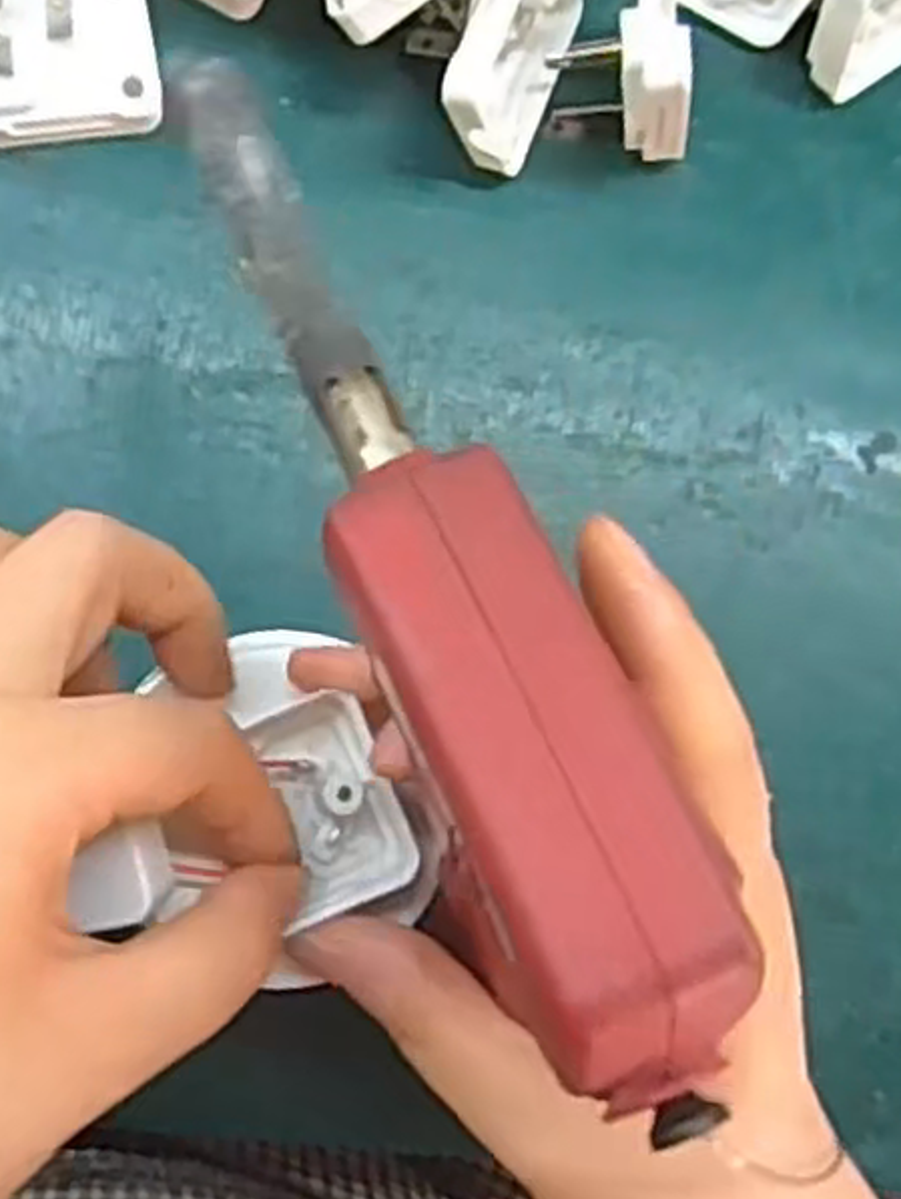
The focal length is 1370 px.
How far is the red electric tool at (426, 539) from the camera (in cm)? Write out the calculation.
Edge pixels: (169, 93), (723, 1112)
Physical size parallel to the image plane: about 17.1 cm
Size in pixels = sqrt((723 - 169)^2 + (1112 - 93)^2) = 1160 px
Distance from the camera = focal length * physical size / size in pixels = 1370 * 17.1 / 1160 = 20.2 cm
